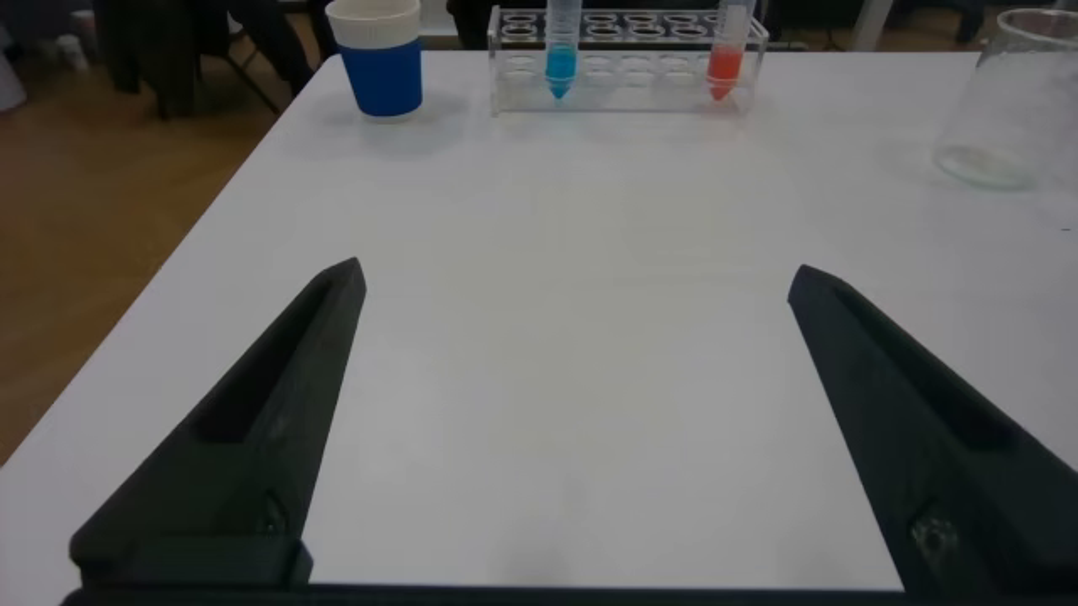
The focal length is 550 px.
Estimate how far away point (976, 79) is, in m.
0.385
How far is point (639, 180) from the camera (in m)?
0.416
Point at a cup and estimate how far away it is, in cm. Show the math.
Pixel: (376, 24)
Edges: (344, 61), (420, 58)
Size in pixels = √((420 − 344)² + (61 − 58)²) = 76 px
Physical size ≈ 6.2 cm
Depth = focal length × physical size ÷ size in pixels = 550 × 6.2 ÷ 76 = 44.9 cm
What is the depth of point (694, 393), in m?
0.273
